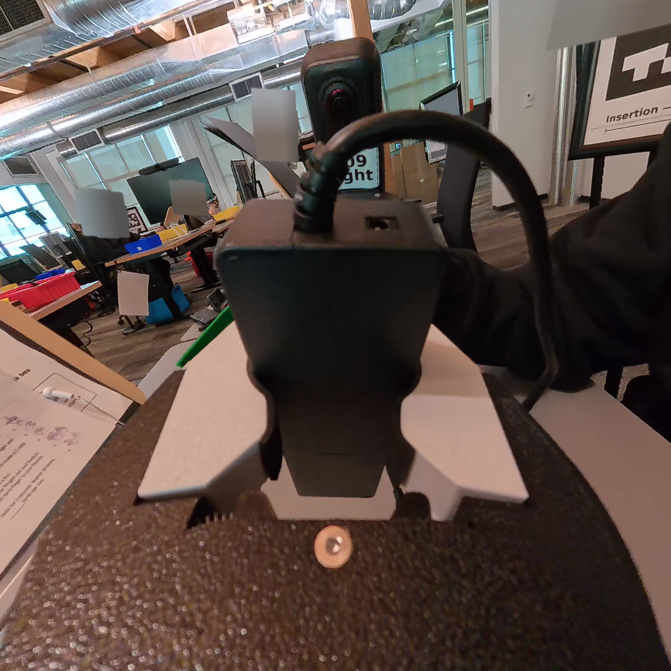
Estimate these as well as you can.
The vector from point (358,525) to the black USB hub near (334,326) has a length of 3.8 cm.
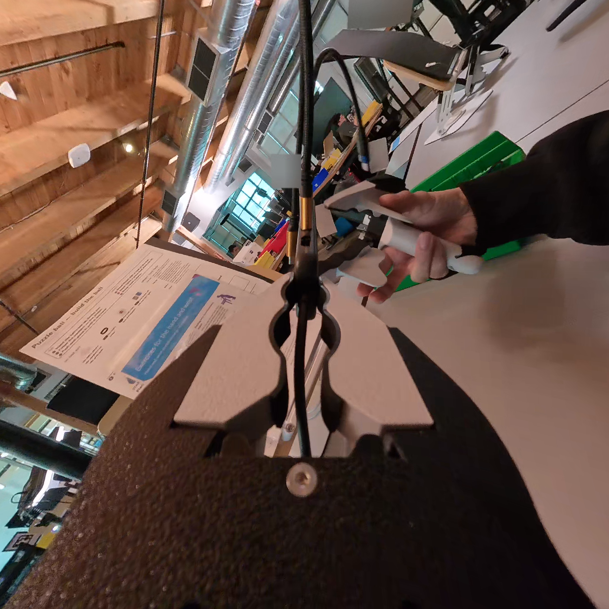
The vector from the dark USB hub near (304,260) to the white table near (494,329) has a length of 32.7 cm.
